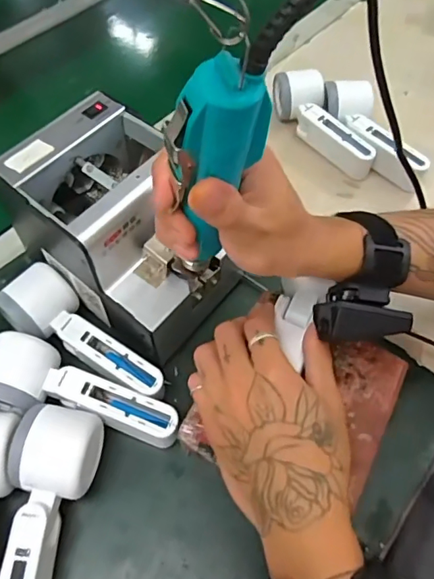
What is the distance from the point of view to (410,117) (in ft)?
1.947

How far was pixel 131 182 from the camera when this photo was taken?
36.5 cm

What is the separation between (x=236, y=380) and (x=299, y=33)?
579mm

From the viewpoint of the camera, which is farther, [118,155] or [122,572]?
[118,155]

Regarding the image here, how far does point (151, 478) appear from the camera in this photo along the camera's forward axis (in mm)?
414

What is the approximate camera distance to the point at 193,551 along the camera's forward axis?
0.392 m

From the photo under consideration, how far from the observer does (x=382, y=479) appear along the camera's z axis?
40.4 cm

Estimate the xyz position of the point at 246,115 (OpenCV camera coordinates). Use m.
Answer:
(0.013, -0.080, 0.213)

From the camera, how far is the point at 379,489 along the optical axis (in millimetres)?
401

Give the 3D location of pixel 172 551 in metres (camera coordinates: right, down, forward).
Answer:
(-0.034, 0.184, 0.392)

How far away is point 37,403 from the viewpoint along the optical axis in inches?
15.66

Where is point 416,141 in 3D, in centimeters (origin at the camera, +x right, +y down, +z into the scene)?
(24.0, -18.2, 57.8)

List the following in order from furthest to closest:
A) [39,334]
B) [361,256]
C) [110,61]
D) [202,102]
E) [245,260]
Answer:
[110,61]
[39,334]
[361,256]
[245,260]
[202,102]

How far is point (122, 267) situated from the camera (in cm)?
41.0

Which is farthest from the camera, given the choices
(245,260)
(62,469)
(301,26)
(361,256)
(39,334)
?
(301,26)

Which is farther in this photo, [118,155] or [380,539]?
[118,155]

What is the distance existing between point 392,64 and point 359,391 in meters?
0.480

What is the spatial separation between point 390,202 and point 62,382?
384 millimetres

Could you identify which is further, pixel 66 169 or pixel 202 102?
pixel 66 169

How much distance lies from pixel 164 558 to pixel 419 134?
0.512 meters

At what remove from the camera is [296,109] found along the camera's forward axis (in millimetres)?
571

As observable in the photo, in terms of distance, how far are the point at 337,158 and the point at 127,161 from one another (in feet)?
0.822

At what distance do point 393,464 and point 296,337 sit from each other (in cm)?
12.0
